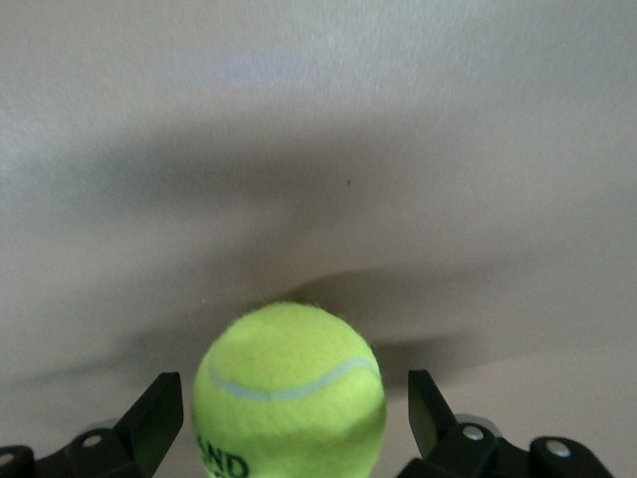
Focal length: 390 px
Input: how far away is the tennis ball at pixel (289, 393) from the camera in this shot
Roughly is fine.
Output: I'd estimate 0.11 m.
